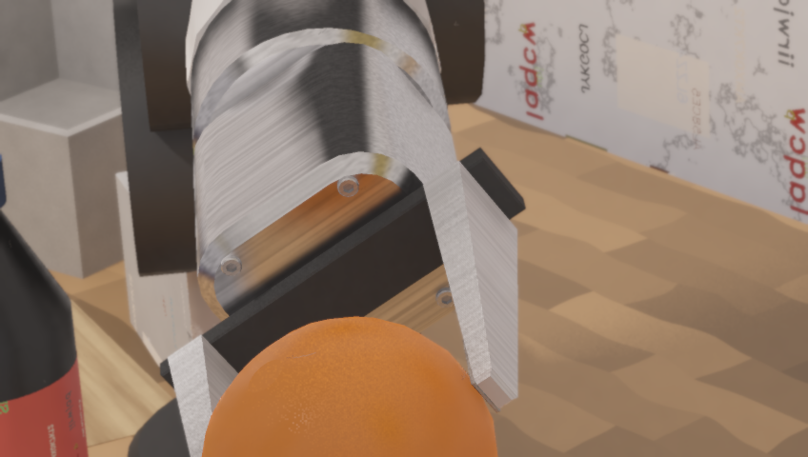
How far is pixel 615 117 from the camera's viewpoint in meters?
1.264

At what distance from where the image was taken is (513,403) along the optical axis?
984 mm

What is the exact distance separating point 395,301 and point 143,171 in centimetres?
17.4

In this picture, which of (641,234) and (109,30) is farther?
(109,30)

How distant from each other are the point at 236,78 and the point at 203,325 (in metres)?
0.180

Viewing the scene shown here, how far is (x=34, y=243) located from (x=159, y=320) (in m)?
0.130

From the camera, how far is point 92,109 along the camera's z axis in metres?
1.294

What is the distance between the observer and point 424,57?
70.7 cm

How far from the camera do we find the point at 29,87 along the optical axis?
1.325 meters

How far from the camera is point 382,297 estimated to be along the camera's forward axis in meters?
0.647

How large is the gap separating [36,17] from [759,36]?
358 millimetres

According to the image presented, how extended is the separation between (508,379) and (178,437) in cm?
33.2

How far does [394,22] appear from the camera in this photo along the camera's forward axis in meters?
0.709

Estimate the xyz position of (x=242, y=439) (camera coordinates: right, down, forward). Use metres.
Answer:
(-0.033, 0.043, 0.560)

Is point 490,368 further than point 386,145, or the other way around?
point 386,145

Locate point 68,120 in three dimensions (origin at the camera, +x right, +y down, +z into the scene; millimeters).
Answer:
(-155, -50, 1282)

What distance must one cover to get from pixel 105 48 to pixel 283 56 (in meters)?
0.633

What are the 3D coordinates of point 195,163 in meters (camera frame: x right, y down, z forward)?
(-0.052, -0.016, 0.691)

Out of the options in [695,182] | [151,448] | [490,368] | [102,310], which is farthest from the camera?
[695,182]

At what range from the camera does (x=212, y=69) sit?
0.703 metres

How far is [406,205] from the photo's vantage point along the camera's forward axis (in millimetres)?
638

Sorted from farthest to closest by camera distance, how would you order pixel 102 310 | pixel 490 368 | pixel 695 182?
1. pixel 695 182
2. pixel 102 310
3. pixel 490 368

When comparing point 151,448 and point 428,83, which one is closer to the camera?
point 428,83
